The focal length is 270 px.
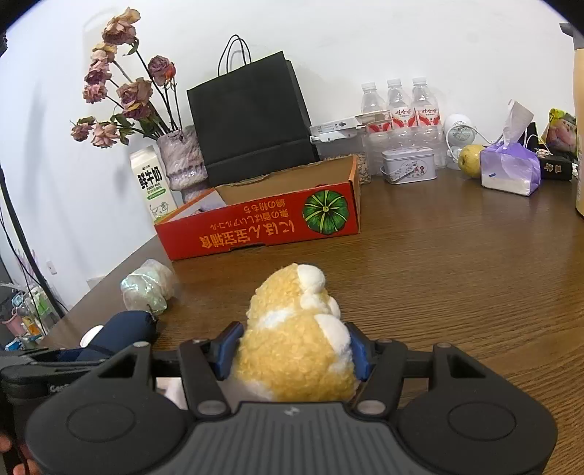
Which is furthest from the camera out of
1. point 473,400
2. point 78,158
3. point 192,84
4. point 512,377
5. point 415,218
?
point 78,158

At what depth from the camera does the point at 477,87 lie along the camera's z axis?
0.46 metres

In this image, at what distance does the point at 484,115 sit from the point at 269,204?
0.62m

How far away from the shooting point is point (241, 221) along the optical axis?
376 mm

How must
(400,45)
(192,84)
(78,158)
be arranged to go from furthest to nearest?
(78,158) → (192,84) → (400,45)

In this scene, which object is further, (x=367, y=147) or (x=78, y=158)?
(x=78, y=158)

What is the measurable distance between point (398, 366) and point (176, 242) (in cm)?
42.2

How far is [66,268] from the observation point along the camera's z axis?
3.676 feet

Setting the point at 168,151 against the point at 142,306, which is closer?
the point at 142,306

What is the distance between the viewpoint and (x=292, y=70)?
50.5 cm

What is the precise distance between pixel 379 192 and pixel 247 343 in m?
0.45

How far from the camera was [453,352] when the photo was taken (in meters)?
0.08

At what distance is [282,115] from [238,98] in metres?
0.11

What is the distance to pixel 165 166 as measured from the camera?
610 mm

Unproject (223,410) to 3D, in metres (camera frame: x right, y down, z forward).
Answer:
(-0.016, 0.034, 0.055)

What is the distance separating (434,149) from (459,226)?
341 millimetres

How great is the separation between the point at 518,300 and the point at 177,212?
52.8 cm

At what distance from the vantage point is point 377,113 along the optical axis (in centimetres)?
45.5

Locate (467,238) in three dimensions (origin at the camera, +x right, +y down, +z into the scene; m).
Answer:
(0.203, -0.029, 0.268)

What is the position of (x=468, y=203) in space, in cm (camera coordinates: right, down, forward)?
(27.2, -9.3, 35.0)

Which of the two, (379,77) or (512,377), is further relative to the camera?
(379,77)

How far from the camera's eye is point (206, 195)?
1.886 feet

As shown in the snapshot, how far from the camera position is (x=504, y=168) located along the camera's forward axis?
33.5cm
